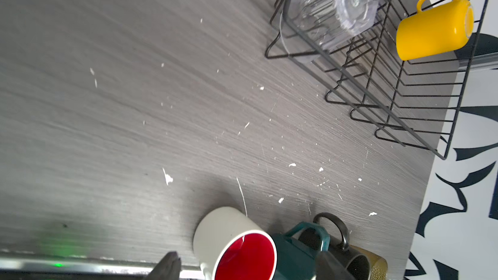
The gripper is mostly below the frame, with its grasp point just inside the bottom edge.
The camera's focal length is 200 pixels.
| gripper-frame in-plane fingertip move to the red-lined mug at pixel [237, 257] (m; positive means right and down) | [-0.009, 0.167] |
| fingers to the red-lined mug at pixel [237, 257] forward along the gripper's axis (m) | 0.127 |
